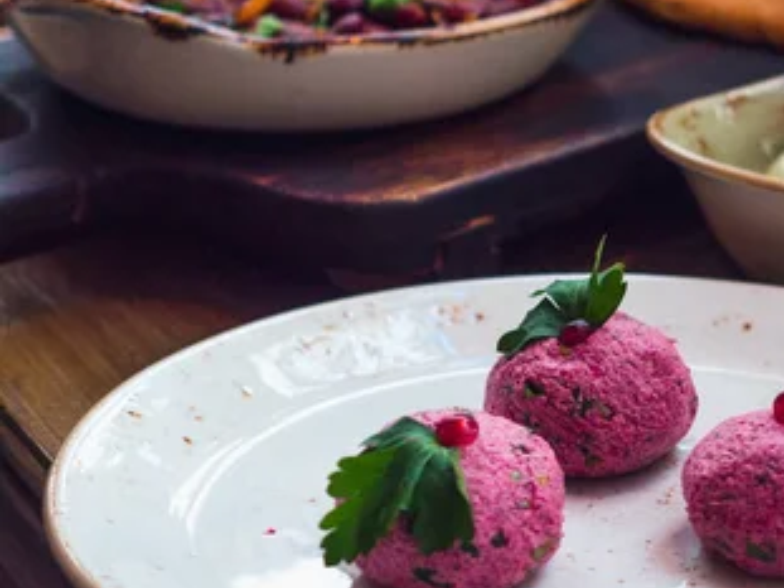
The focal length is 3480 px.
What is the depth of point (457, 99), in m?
1.029
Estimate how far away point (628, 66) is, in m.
1.082
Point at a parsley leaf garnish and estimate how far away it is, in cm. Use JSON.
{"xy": [397, 493], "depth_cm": 79.9}
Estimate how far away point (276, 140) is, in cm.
102.8
